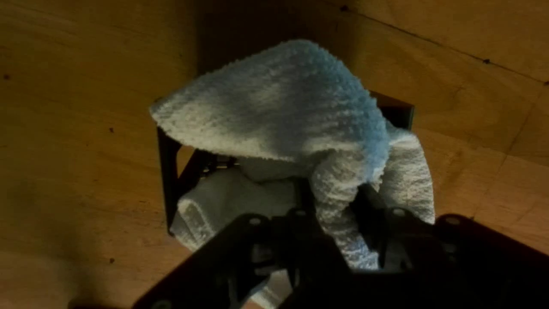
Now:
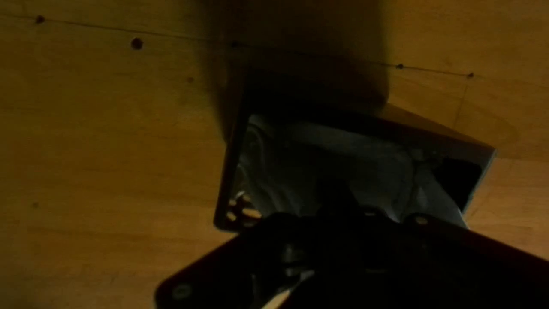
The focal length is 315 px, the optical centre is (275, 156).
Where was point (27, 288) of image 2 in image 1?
[75, 218]
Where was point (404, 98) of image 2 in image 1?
[482, 93]
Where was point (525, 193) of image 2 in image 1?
out of view
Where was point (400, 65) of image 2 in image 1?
[487, 60]
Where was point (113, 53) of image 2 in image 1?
out of view
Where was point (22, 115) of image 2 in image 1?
[125, 37]
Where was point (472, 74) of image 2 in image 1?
[548, 82]
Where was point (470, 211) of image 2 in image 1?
[515, 216]
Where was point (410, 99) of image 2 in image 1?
[488, 95]
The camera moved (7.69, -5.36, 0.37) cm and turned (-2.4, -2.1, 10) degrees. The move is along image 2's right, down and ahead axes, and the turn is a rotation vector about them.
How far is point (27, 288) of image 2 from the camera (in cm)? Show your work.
Match in image 1: (75, 218)
Lens distortion: small
Corrected for the turn = (75, 218) rotated by (2.4, 2.1, -10) degrees = (105, 235)
Parallax in x = 105 - 27 = 78 px
Pixels from centre = 105 - 275 = -170 px
Depth = (focal length * move right - pixels from centre * move ahead) / parallax = (315 * 7.69 - (-170) * 0.37) / 78 = (2422.35 - (-62.9)) / 78 = 2485.25 / 78 = 31.9 cm
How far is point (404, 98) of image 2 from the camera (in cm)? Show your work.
Match in image 1: (482, 93)
Lens distortion: small
Corrected for the turn = (482, 93) rotated by (2.4, 2.1, -10) degrees = (486, 40)
Parallax in x = 486 - 404 = 82 px
Pixels from centre = 486 - 275 = 211 px
Depth = (focal length * move right - pixels from centre * move ahead) / parallax = (315 * 7.69 - 211 * 0.37) / 82 = (2422.35 - 78.07) / 82 = 2344.28 / 82 = 28.6 cm
